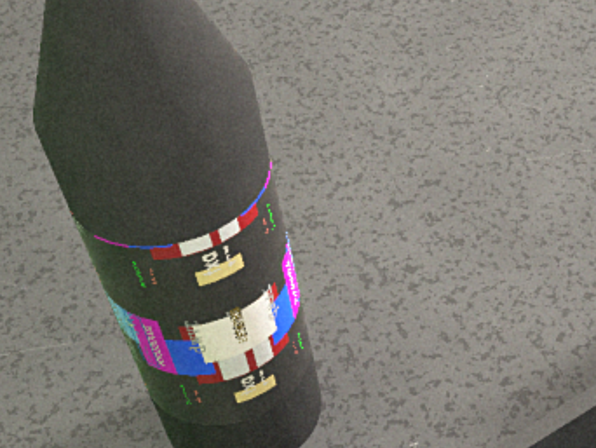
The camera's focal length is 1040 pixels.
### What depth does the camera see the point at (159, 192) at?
The distance between the lens and the point at (159, 192) is 14 inches.

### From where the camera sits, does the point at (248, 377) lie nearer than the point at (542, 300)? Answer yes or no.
Yes

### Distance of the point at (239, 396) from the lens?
From the lens, the point at (239, 396) is about 17 inches away.

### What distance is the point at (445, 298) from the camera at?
Along the camera's viewing axis, the point at (445, 298) is 21 inches out.

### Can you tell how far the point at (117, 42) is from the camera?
The range from the camera to the point at (117, 42) is 13 inches.

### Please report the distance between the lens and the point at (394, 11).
The point at (394, 11) is at a depth of 29 inches.

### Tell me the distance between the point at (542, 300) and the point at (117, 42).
The point at (542, 300) and the point at (117, 42) sit about 11 inches from each other.

